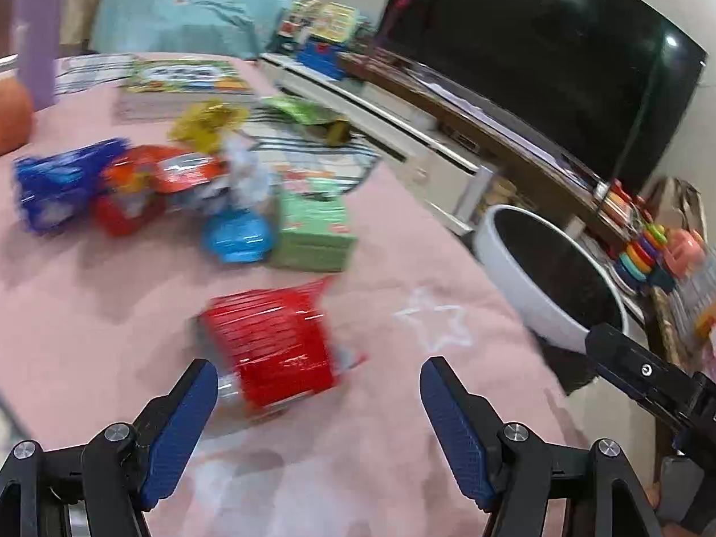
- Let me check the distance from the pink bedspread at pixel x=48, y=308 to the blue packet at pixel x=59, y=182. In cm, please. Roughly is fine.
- 8 cm
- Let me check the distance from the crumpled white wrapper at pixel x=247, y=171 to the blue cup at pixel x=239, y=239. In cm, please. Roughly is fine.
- 4 cm
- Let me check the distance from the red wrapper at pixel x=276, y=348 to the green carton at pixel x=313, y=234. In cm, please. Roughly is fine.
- 10 cm
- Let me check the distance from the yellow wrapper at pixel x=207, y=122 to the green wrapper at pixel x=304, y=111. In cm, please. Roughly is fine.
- 15 cm
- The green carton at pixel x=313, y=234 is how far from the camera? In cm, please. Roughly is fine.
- 22 cm
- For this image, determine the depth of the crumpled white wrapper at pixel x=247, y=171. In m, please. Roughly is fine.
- 0.21 m
